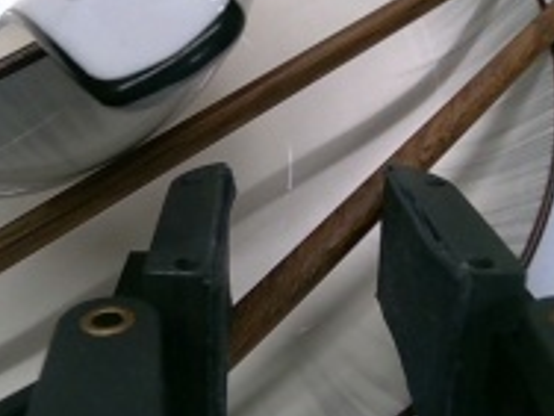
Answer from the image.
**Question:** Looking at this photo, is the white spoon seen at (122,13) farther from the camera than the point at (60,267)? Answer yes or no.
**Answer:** no

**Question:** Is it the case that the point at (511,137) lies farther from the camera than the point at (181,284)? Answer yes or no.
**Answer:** yes

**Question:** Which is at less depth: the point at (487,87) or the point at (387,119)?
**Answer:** the point at (487,87)

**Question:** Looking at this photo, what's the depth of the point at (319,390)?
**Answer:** 11.8 centimeters

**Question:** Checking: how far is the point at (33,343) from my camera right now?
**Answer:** 13.7 centimeters

